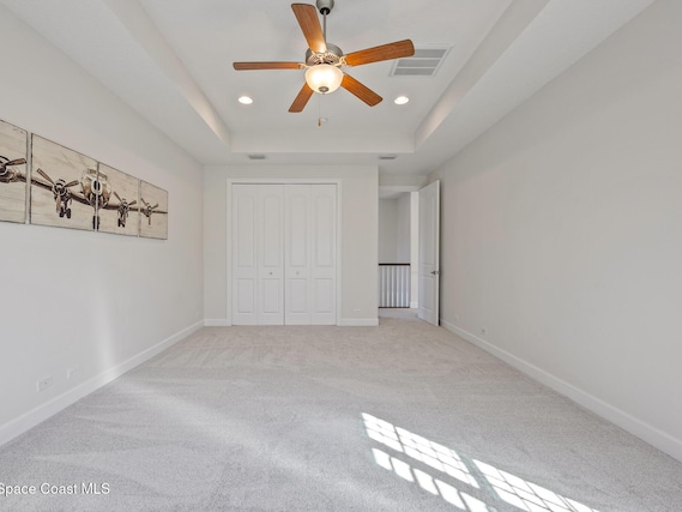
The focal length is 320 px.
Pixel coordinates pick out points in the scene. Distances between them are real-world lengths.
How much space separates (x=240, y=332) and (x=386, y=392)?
277 cm

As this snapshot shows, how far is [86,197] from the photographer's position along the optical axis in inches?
98.9

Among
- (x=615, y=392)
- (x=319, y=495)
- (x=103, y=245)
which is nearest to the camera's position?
(x=319, y=495)

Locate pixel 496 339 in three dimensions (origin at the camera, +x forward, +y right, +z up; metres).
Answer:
(3.66, 1.73, -0.94)

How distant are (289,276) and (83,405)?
10.8 ft

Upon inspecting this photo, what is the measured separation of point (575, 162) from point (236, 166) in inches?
176

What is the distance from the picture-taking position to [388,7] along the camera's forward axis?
2.35 meters

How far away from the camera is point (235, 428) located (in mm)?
2074

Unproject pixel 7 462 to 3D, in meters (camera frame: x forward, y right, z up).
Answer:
(1.67, -1.79, -1.10)

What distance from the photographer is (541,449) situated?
1.92 metres

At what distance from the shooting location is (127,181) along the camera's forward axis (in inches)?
120

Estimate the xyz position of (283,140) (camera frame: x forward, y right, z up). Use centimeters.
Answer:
(458, -83, 164)

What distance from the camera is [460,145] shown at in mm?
4412

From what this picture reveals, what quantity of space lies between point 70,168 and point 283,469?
2.55m

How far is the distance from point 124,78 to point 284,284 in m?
3.46

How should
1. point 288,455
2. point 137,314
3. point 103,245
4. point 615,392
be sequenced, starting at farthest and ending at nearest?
point 137,314 → point 103,245 → point 615,392 → point 288,455

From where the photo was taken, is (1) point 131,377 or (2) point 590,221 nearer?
(2) point 590,221

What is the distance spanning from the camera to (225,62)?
298 cm

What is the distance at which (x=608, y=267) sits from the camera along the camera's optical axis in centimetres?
230

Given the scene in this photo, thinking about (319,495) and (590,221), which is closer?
(319,495)

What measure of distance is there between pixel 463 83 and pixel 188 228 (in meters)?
3.89

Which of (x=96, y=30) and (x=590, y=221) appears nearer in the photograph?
(x=96, y=30)

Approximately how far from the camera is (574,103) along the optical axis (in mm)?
2572
